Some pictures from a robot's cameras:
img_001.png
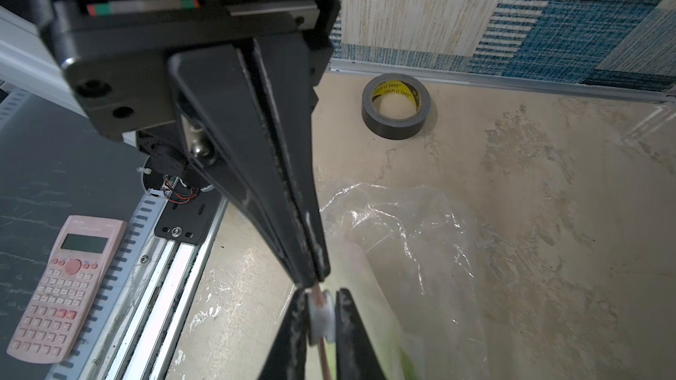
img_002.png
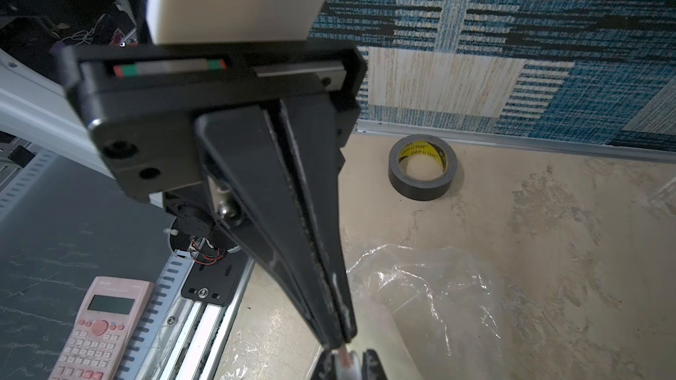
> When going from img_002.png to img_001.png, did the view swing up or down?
Down.
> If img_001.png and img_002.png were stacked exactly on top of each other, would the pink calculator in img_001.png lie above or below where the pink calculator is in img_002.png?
Above.
